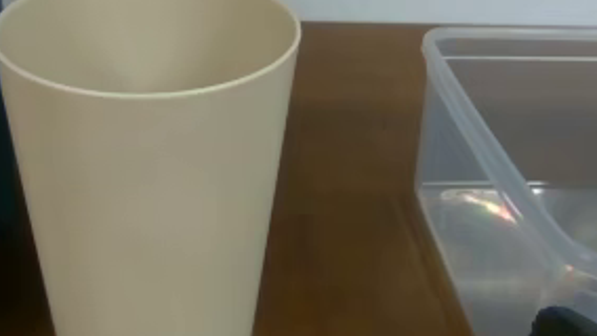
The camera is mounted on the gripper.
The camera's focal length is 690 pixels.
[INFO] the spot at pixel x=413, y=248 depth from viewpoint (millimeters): 385
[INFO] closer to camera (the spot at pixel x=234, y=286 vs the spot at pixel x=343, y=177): spot at pixel x=234, y=286
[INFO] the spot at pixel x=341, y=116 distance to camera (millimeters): 496
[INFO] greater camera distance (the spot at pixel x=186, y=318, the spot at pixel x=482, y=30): spot at pixel x=482, y=30
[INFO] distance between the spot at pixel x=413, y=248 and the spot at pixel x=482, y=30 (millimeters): 123
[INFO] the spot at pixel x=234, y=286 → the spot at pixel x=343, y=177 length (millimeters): 222
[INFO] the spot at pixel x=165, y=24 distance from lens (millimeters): 239
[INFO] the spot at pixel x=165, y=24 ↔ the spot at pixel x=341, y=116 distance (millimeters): 269
